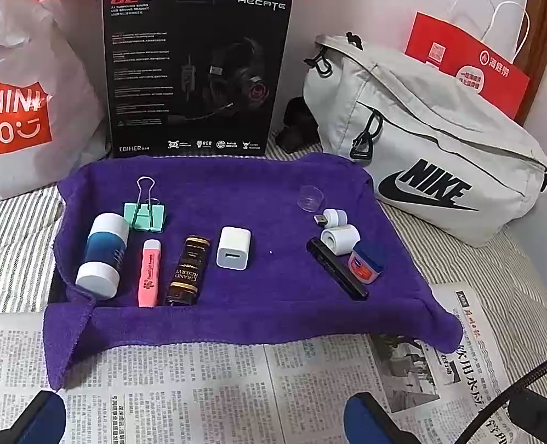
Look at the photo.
Prompt: what's the real distance the spot at pixel [165, 309] to the spot at pixel [300, 259]
Reply in plain English.
Response: I get 0.151 m.

Prompt: From the viewpoint of this shot, is the spot at pixel [165, 309] under 0.52 m away? (Y/N)
Response: Y

Prompt: What is the distance between the camera and the spot at pixel [67, 393]? Reply in plain English.
Response: The depth is 0.186 m.

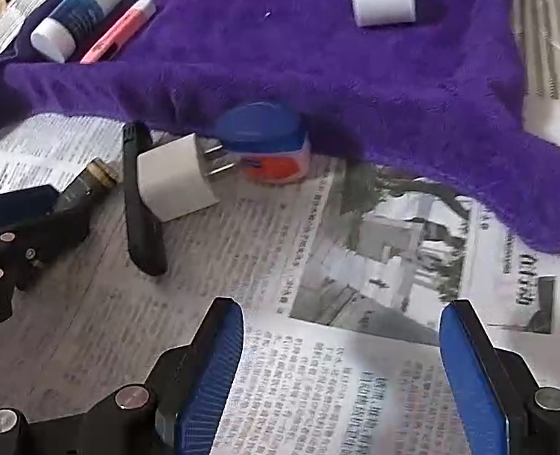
Prompt: what's the real distance the spot at pixel [516, 430] to the spot at pixel [49, 57]
Reply in plain English.
Response: I get 0.351 m.

Prompt: From the viewpoint of this shot, is the spot at pixel [175, 403] under 0.05 m away? (Y/N)
Response: N

Prompt: What is the distance between the camera and the spot at pixel [189, 257]? Reply in plain English.
Response: The depth is 0.194 m.

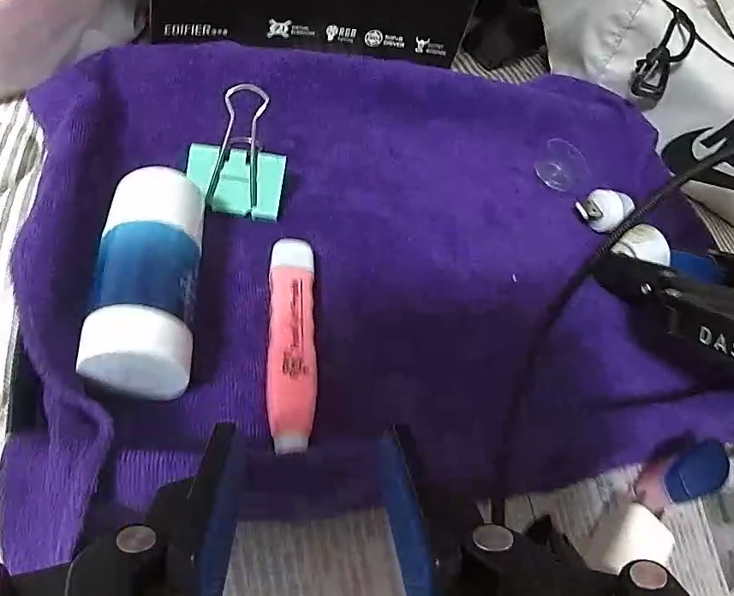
Prompt: what's the real distance the spot at pixel [611, 349] to the spot at pixel [388, 135]
Reply in plain English.
Response: I get 0.155 m.

Prompt: From the viewpoint of this shot, is the spot at pixel [611, 349] under 0.5 m away? (Y/N)
Response: Y

Prompt: What is the distance between the camera and the spot at pixel [732, 142]? Reply in plain English.
Response: The depth is 0.291 m.

